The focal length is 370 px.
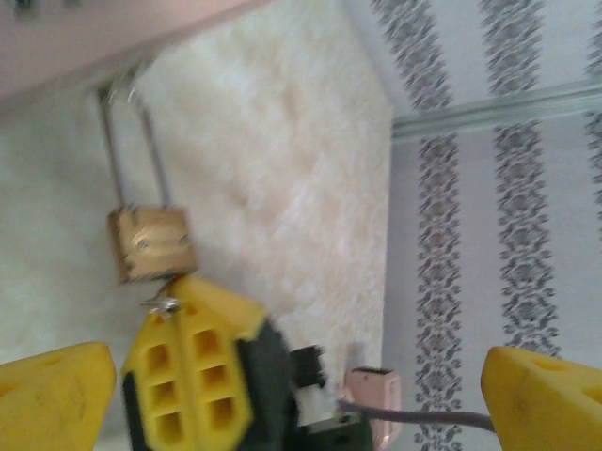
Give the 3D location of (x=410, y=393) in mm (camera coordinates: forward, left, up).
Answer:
(602, -190, -270)

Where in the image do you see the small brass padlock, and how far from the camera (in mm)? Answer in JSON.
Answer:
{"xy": [150, 242], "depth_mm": 132}

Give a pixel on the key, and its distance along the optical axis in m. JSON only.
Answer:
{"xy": [162, 303], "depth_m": 0.134}

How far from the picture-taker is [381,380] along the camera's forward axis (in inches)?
16.76

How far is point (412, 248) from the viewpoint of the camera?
681mm

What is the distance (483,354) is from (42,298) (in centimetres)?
59.8

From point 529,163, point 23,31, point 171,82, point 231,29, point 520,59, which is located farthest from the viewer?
point 529,163

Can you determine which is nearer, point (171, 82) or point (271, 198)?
point (171, 82)

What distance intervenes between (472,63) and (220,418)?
65.6 centimetres

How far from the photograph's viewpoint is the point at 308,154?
39.8cm

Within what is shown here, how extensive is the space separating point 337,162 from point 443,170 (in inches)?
13.04

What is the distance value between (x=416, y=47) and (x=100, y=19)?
581 mm

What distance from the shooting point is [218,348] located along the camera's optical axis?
130mm

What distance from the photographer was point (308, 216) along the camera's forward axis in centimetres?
39.1

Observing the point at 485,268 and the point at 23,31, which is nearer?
the point at 23,31

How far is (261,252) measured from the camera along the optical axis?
0.32m

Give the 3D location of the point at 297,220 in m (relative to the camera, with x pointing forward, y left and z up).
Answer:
(0.370, -0.003, 0.008)

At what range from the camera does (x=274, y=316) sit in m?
0.33

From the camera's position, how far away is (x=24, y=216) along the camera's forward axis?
0.529 feet
